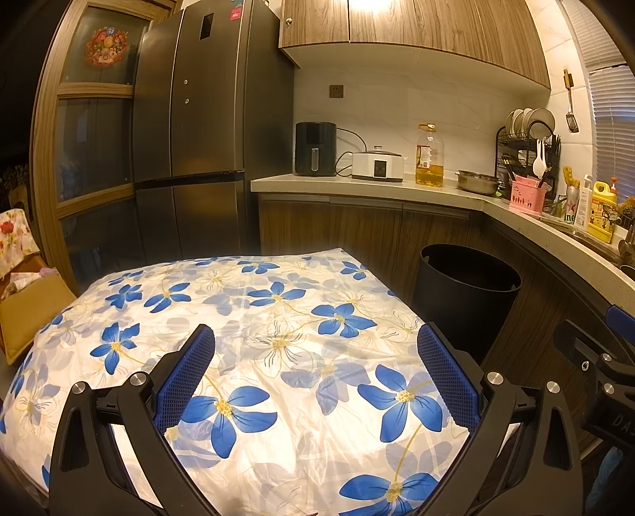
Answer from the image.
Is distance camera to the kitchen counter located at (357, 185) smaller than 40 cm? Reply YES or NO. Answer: NO
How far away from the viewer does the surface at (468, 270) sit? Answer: About 50.5 cm
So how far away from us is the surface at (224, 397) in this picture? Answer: About 23.0 cm
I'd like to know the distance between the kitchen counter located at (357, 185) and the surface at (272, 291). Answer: About 63.2 cm
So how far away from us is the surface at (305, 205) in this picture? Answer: About 100.7 cm
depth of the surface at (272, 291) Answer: About 44.5 cm
